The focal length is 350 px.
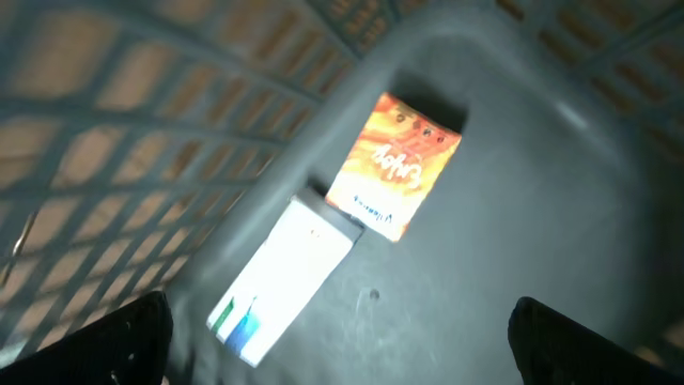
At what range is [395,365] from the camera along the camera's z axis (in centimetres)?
24.4

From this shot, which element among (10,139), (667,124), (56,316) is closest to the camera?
(10,139)

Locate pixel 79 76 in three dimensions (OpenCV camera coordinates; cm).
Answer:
(-7.3, -3.2, 9.4)

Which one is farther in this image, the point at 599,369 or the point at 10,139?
the point at 10,139

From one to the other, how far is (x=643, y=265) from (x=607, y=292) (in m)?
0.024

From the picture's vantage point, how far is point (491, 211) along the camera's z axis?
0.214 meters

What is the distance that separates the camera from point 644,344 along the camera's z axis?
0.624 ft

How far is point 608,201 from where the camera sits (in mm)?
196

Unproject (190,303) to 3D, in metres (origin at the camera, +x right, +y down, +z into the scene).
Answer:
(-0.128, 0.092, 0.287)

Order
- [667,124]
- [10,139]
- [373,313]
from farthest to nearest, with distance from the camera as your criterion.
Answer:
[373,313] → [667,124] → [10,139]

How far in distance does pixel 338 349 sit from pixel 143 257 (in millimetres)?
147

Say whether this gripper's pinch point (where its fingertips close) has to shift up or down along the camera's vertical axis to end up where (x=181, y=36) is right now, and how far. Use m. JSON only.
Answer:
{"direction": "up", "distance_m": 0.082}

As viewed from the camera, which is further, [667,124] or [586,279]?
[586,279]

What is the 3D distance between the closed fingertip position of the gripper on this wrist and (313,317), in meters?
0.173

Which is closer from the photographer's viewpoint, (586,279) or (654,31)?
(654,31)

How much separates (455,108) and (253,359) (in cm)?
21.9

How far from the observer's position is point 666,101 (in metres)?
0.155

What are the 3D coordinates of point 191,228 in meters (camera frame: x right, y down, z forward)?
(-0.100, 0.023, 0.227)

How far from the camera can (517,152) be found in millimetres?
206

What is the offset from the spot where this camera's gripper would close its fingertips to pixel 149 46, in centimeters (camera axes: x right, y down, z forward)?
(-5.7, -7.7, 0.7)

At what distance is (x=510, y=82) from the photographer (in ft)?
0.663

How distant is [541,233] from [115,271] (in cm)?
25.1

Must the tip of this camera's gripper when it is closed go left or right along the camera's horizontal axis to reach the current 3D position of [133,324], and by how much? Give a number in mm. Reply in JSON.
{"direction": "left", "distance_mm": 47}

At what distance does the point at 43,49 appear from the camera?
0.276ft

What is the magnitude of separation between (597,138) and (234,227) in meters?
0.241

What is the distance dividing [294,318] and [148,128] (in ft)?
0.519

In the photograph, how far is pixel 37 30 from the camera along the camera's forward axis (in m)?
0.080
